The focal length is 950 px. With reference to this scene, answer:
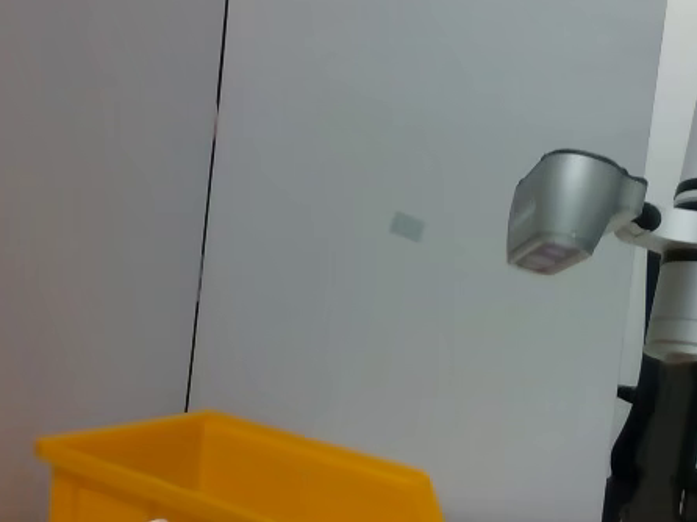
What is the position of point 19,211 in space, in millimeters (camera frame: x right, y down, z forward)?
(-208, -31, 617)

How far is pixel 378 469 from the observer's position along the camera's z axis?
0.57 m

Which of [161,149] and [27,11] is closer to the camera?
[27,11]

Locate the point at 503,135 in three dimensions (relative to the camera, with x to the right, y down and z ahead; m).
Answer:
(0.136, -0.110, 0.825)

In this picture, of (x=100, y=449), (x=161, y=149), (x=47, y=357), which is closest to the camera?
(x=100, y=449)

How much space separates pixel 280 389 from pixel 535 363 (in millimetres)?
240

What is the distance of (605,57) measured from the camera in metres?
0.80

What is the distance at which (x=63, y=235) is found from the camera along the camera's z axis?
0.67m

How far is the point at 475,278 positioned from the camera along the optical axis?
0.84 metres

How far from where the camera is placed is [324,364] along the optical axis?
884mm

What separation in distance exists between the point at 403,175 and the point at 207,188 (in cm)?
18.8

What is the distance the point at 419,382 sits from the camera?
85.7cm

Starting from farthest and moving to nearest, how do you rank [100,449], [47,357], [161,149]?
[161,149] > [47,357] > [100,449]

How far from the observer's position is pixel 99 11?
694mm

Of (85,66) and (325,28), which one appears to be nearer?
(85,66)

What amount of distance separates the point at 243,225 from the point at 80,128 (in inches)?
9.69

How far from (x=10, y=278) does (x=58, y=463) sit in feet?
0.44

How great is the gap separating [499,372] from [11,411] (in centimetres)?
40.6

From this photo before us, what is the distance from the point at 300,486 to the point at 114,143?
0.30 metres

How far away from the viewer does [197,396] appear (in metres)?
0.92

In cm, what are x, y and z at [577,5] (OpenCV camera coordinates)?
(19.5, -21.8, 80.6)

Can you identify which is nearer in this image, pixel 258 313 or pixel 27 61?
pixel 27 61

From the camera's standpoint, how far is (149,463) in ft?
2.01
